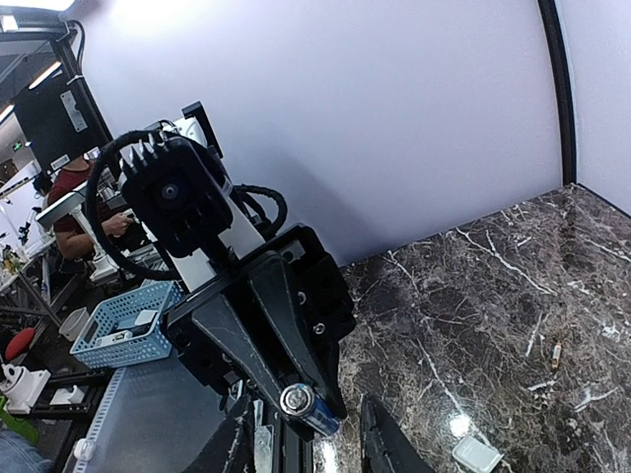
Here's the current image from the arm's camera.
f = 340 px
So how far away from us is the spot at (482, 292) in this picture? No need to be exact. 52 cm, roughly.
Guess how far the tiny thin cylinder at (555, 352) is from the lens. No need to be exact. That's 36 cm.
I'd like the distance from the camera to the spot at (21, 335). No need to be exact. The camera is 181 cm from the spot at (21, 335).
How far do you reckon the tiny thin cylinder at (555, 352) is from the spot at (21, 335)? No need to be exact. Somewhere around 290 cm.
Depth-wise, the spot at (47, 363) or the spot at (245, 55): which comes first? The spot at (245, 55) is closest.
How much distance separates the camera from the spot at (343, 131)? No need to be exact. It's roughly 64 cm from the lens.
